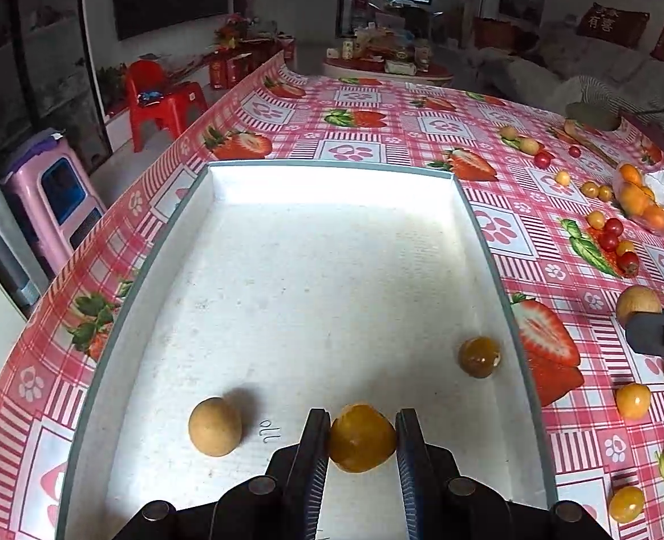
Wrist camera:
Prompt: need distance pixel [182, 138] to pixel [197, 475]
A) 43.8 cm B) 28.0 cm
Response: B)

Prompt: From the camera, how far is pixel [628, 154]?
A) 52.2 cm B) 11.5 cm C) 24.5 cm
Response: A)

Prompt: Is pixel [197, 475] or pixel [430, 74] the nearer one?
A) pixel [197, 475] B) pixel [430, 74]
Response: A)

Prompt: Which is further into the scene, pixel [481, 264] or pixel [182, 138]?
A) pixel [481, 264] B) pixel [182, 138]
Response: B)

Prompt: At what distance from the camera does pixel [425, 262] appear?
A) 50.5 cm B) 24.2 cm C) 16.7 cm D) 35.0 cm
Response: B)

